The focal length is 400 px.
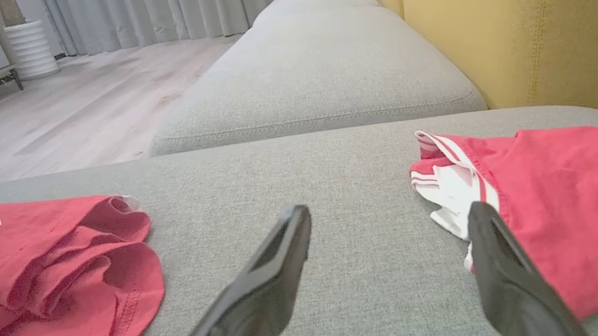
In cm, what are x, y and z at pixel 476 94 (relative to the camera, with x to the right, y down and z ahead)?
(29.0, -12.3, 61.2)

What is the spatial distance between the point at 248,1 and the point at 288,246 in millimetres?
3844

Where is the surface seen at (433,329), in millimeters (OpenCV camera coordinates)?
(67, 83, 189)

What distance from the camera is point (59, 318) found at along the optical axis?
0.24 meters

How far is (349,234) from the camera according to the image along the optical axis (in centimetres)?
26.4

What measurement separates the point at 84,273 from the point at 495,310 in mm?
239

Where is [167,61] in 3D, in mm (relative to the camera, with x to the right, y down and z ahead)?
(-897, -749, 3049)

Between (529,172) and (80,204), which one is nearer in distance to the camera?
(529,172)

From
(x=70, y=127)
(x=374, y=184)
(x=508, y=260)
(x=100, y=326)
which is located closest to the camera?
(x=508, y=260)

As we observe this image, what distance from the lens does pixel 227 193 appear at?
344 mm

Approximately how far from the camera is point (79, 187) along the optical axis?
1.386 ft

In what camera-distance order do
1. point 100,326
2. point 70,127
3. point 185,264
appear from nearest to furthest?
point 100,326 → point 185,264 → point 70,127

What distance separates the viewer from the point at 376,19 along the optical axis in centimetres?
112.8

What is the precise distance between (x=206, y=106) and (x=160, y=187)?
1.090ft

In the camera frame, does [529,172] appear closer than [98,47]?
Yes

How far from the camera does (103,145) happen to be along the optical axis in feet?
5.59

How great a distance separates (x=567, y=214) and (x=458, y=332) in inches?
3.90

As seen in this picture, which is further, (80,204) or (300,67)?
(300,67)

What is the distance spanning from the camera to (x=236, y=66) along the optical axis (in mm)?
861

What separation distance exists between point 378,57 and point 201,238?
0.57 metres

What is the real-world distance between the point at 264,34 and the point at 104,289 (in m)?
1.06

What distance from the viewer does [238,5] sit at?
363.5 cm

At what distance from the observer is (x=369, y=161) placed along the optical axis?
13.94 inches
